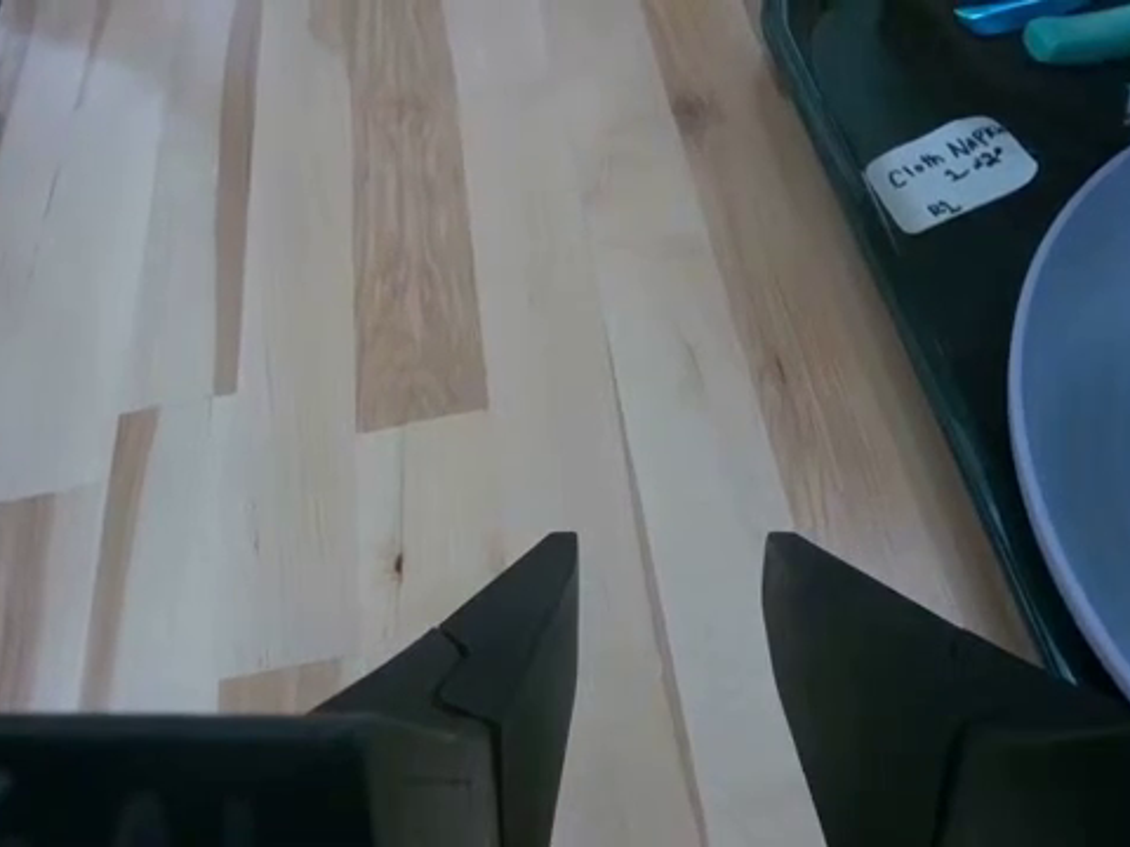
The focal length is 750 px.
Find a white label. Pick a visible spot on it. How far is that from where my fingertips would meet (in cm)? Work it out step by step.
Where the fingertips would meet: at (682, 561), depth ≈ 10.9 cm
White label: at (942, 175), depth ≈ 26.7 cm
Forward = object depth - fingertip depth = 26.7 - 10.9 = 15.8 cm
Right of the fingertips ≈ 10.8 cm
Down from the fingertips ≈ -11.1 cm
Total distance = √(forward² + right² + down²) = √(15.8² + 10.8² + (-11.1)²) = 22.1 cm
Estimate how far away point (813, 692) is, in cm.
8.5
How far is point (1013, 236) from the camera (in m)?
0.25
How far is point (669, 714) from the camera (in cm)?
20.2
